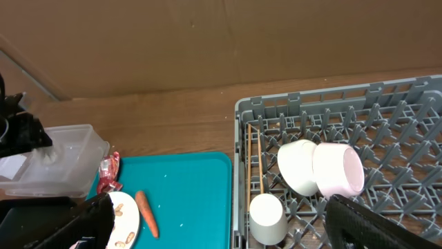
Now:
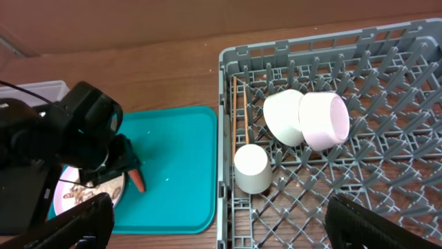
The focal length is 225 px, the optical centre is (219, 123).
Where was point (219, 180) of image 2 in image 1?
[234, 230]
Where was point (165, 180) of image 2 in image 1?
[179, 226]
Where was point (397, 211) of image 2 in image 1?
out of view
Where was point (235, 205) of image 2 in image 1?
out of view
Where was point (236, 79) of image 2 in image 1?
[251, 127]
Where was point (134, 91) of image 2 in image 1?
[153, 135]
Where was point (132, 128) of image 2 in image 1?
[150, 171]
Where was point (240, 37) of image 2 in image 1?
[254, 87]
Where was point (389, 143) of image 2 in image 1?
[408, 196]
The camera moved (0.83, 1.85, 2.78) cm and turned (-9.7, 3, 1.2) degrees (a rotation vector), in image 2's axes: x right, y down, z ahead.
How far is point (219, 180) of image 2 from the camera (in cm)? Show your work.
In image 1: (234, 230)
Lens distortion: small
Corrected for the turn = (234, 230) rotated by (9.7, -3, -1.2) degrees = (223, 186)
Disparity in y = 186 - 180 = 6 px, too small to triangulate
Estimated depth ~ 40.2 cm
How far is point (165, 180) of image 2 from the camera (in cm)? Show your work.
In image 1: (179, 226)
Lens distortion: small
Corrected for the turn = (179, 226) rotated by (9.7, -3, -1.2) degrees = (171, 185)
Disparity in x = 171 - 165 = 6 px, too small to triangulate
Estimated depth ~ 52.7 cm
